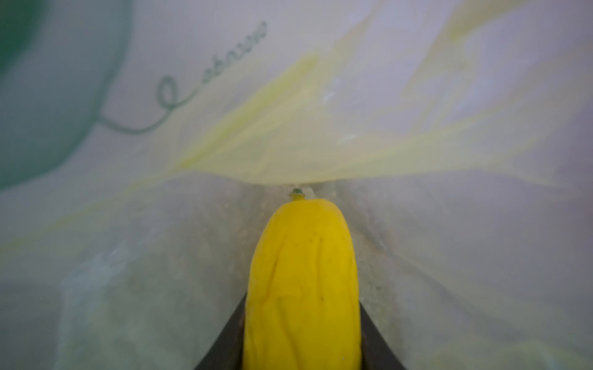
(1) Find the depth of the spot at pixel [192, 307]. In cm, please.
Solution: 10.3
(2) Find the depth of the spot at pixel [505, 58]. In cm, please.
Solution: 18.6
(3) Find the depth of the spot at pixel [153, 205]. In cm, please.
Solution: 11.4
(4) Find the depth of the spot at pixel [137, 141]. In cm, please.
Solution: 12.4
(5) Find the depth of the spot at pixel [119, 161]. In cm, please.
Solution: 11.9
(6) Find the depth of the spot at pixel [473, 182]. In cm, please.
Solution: 14.3
